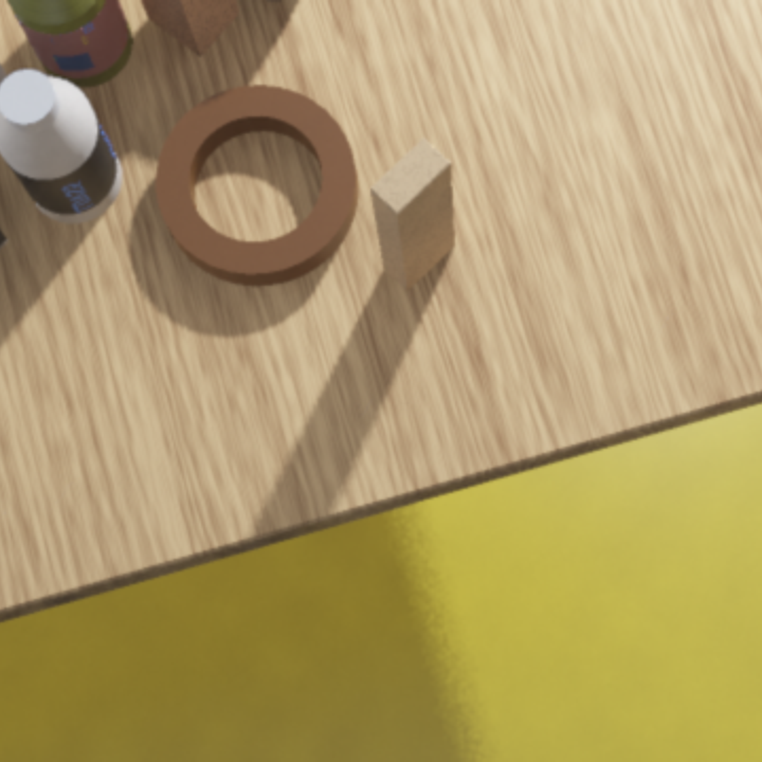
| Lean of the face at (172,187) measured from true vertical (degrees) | 90 |
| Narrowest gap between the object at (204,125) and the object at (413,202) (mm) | 29 |
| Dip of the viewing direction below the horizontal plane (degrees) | 75 |
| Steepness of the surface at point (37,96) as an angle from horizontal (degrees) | 0 |
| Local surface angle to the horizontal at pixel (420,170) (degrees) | 1 |
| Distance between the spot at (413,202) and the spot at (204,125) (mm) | 183 |
